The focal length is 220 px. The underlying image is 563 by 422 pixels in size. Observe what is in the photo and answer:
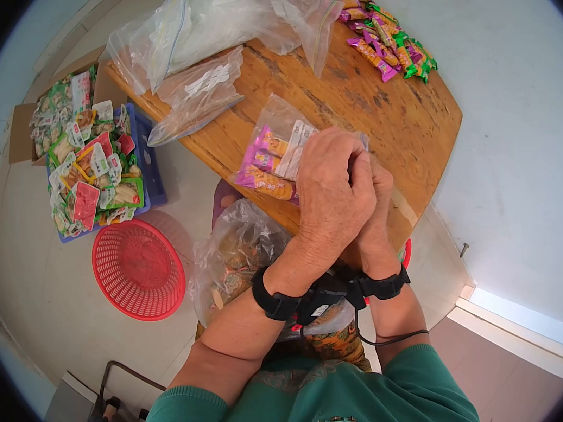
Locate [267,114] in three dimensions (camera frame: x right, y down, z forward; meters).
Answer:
(-0.018, -0.120, 0.252)

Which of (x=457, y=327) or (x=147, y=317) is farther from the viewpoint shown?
(x=457, y=327)

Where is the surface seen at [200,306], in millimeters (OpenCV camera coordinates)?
(-131, 154, 305)

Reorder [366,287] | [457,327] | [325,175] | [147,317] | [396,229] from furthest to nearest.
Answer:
[457,327], [147,317], [396,229], [366,287], [325,175]

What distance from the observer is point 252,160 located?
0.245 metres

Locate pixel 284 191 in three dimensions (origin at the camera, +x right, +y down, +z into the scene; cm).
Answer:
(0.3, -2.2, 24.6)

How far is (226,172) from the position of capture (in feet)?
0.847

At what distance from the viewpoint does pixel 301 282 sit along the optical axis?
20.6cm

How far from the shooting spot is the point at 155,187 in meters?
0.617

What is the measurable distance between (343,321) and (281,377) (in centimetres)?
13.2

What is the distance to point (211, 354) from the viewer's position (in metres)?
0.214

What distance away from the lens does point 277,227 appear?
11.71 inches

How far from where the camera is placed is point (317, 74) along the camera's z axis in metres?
0.255

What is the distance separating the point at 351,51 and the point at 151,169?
649mm

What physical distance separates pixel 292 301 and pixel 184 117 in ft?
0.788

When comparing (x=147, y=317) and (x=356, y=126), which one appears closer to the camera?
(x=356, y=126)

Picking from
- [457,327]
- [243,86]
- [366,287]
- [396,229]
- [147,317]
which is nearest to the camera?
[243,86]

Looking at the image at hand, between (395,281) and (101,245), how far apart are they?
841mm

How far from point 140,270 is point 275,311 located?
0.692 meters

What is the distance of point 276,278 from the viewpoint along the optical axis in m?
0.214

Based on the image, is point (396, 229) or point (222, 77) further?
point (396, 229)

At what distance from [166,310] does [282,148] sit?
68.8 cm

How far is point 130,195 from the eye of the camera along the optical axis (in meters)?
0.467
